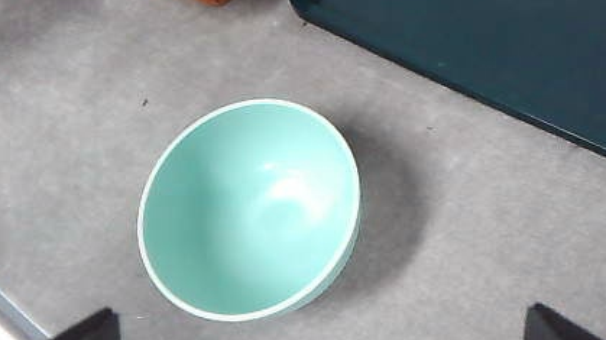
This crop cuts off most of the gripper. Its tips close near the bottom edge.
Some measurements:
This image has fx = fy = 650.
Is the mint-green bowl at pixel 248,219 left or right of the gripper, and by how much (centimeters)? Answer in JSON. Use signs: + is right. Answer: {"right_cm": -4.5}
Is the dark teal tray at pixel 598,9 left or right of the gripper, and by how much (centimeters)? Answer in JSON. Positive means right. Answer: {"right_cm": 15.7}
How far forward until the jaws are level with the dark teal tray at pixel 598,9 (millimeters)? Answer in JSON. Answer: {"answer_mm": 278}
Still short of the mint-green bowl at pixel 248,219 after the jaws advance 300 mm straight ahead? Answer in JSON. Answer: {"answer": false}
